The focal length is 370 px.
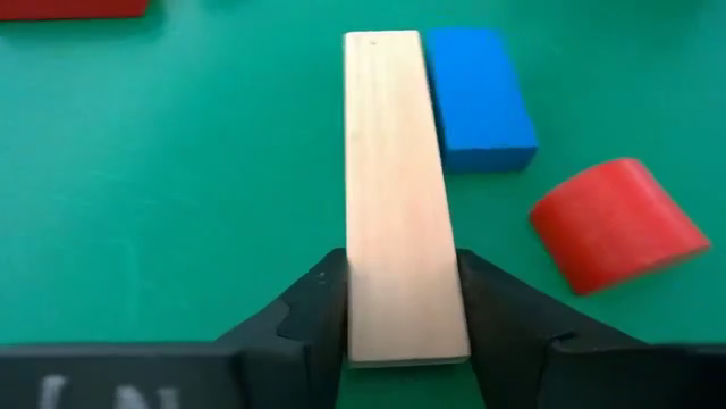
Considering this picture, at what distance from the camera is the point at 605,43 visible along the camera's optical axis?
6.08 inches

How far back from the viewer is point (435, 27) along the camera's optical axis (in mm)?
164

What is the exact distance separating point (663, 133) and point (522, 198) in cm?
6.1

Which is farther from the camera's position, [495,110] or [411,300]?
[495,110]

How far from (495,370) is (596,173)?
0.06 m

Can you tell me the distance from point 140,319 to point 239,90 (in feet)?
0.30

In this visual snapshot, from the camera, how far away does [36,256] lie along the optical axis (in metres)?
0.12

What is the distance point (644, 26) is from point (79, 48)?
0.25 metres

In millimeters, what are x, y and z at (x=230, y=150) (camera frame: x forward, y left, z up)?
(135, 50, 21)

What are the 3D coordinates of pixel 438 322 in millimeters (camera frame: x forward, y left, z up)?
(91, -18, -28)

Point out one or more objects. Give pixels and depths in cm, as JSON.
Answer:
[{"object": "red half-round", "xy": [613, 222], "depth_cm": 9.6}, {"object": "blue block", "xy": [479, 96], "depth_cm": 12.4}, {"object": "cream bar", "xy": [399, 170], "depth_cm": 11.3}]

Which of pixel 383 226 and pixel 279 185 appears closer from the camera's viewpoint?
pixel 383 226

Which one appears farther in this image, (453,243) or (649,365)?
(453,243)

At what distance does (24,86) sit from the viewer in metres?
0.15

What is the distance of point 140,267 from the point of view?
0.11 m

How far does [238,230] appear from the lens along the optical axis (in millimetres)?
119

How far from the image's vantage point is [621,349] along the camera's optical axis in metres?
0.04

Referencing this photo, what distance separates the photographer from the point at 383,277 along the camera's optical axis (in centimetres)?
9.7
